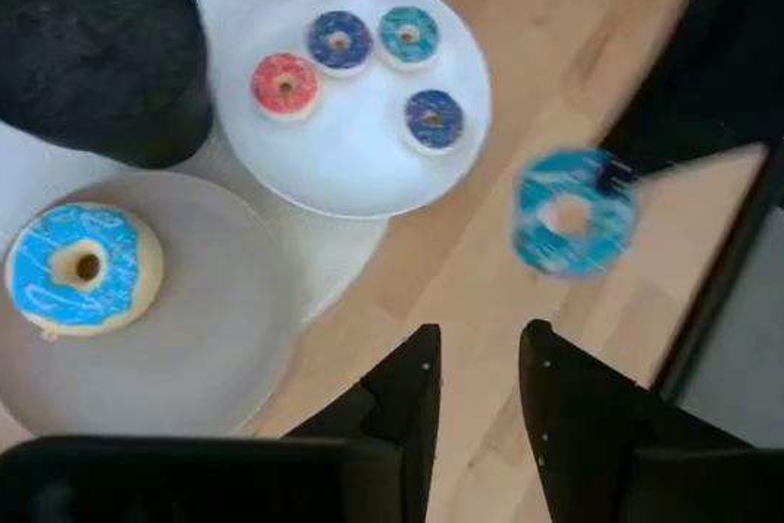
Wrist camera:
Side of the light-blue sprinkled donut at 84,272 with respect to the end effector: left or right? For alignment with the light-blue sprinkled donut at 84,272, the direction of travel is left.
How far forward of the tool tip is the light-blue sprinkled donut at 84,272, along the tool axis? Along where the gripper points, the separation between its tips and the light-blue sprinkled donut at 84,272 is 17.9 centimetres.
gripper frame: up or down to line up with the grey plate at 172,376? To aim directly at the grey plate at 172,376, the end effector must shift, in its own frame, down.
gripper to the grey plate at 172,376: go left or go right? Relative to my fingers, the grey plate is on my left.
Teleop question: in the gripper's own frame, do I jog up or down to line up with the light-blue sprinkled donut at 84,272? For pointing at the light-blue sprinkled donut at 84,272, the required vertical shift in the gripper's own frame is down.
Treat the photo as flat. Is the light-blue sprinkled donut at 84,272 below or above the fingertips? In the photo, the light-blue sprinkled donut at 84,272 is above the fingertips.
